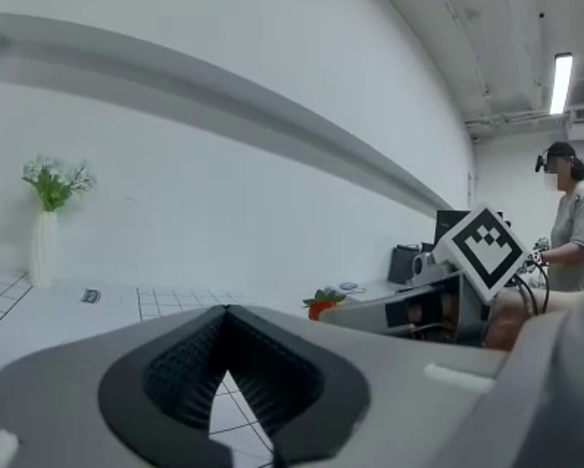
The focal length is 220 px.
For this image, determine the depth of point (421,231). Measure in millimetres. Digits only.
2106
I want to know how far point (174,61) is from point (161,334). Measure in millimetres. Digits only.
739
Out of point (161,334) and point (333,44), which is closer in?
point (161,334)
What is the depth value of point (384,100) in millimetres? Digits only.
1182
How far are point (333,44) and point (384,100) from each other in millimetres? Digits only.
480
For this image, determine the depth of point (116,53). Measure in millimetres. Digits only.
391
